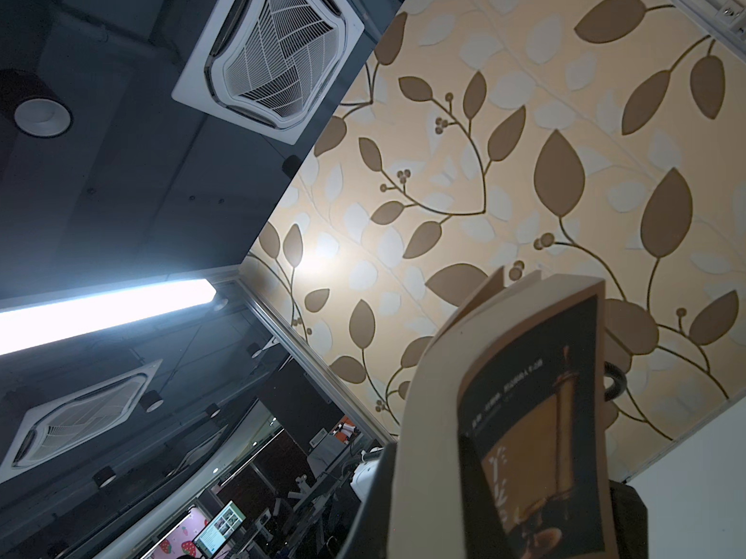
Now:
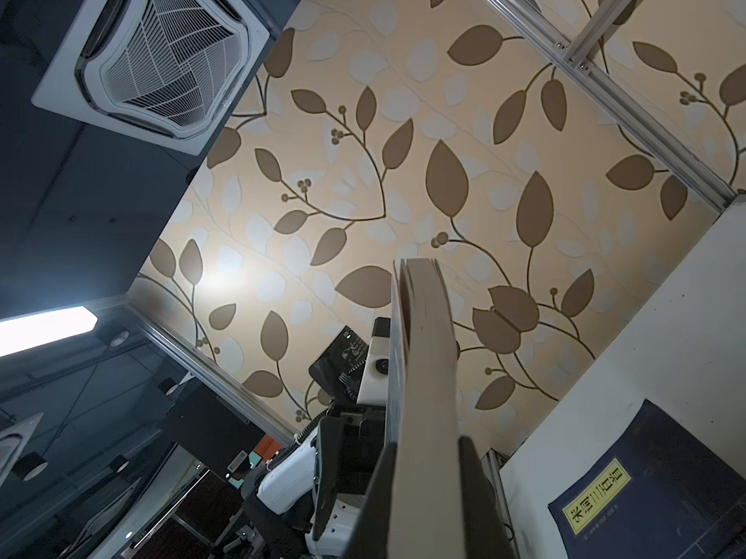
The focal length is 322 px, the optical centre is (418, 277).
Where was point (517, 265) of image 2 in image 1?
[637, 277]
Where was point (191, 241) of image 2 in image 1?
[294, 225]
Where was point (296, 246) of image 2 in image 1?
[390, 237]
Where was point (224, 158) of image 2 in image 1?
[329, 147]
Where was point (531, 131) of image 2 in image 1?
[673, 119]
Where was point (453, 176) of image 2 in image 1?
[568, 170]
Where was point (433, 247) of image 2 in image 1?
[535, 249]
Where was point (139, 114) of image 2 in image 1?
[250, 106]
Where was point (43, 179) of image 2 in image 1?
[174, 163]
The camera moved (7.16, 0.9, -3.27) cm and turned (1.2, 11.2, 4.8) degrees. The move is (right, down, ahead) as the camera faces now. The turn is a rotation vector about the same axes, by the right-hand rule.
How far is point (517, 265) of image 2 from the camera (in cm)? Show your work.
Match in image 1: (637, 277)
Lens distortion: small
With the camera's turn undone = (637, 277) rotated by (-1.2, -11.2, -4.8) degrees = (554, 269)
Disparity in x = 554 - 517 = 37 px
Pixels from centre = 554 - 418 = 136 px
Depth = (focal length × move right - pixels from centre × move ahead) / disparity = (322 × 7.16 - 136 × (-3.27)) / 37 = (2305.52 - (-444.72)) / 37 = 2750.24 / 37 = 74.3 cm
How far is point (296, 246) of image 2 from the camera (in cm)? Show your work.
Match in image 1: (390, 237)
Lens distortion: small
With the camera's turn undone = (390, 237) rotated by (-1.2, -11.2, -4.8) degrees = (322, 248)
Disparity in x = 322 - 296 = 26 px
Pixels from centre = 322 - 418 = -96 px
Depth = (focal length × move right - pixels from centre × move ahead) / disparity = (322 × 7.16 - (-96) × (-3.27)) / 26 = (2305.52 - 313.92) / 26 = 1991.6 / 26 = 76.6 cm
